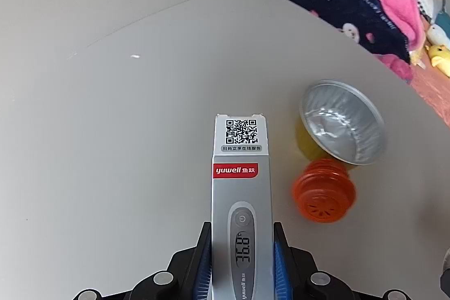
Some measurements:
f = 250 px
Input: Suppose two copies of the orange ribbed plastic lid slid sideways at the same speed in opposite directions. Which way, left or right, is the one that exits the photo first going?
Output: Right
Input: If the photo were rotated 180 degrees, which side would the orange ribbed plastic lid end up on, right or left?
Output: Left
